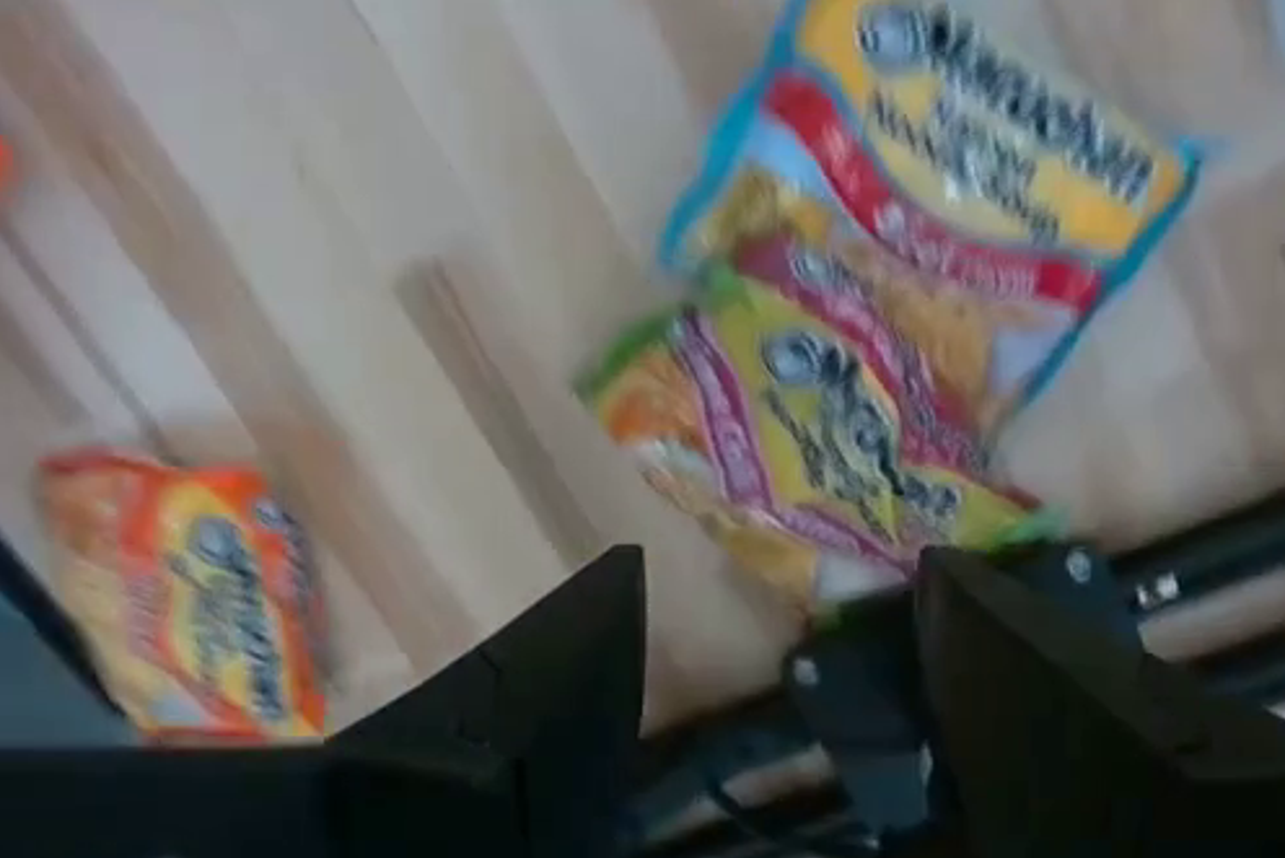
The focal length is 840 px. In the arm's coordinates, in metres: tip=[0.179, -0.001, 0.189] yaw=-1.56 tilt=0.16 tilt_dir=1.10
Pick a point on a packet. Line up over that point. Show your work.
Packet: at (182, 589)
Where the gripper would land: (815, 373)
Gap right in the image ≈ -0.241 m
Gap up in the image ≈ -0.097 m
Image right, in the arm's axes = (cos(yaw), sin(yaw)) = (cos(-1.56), sin(-1.56)) = (0.011, -1.000)
Image up, in the arm's axes = (-sin(yaw), cos(yaw)) = (1.000, 0.011)
Move = gap right · image right + gap up · image up = -0.241 · (0.011, -1.000) + (-0.097) · (1.000, 0.011) = (-0.100, 0.240) m
Target = tip + move = (0.179, -0.001) + (-0.100, 0.240) = (0.079, 0.239) m
Distance to move = √((-0.100)² + 0.240²) = 0.260 m
Lined up before moving (within 0.02 m)? 0.260 ≥ 0.02, so no
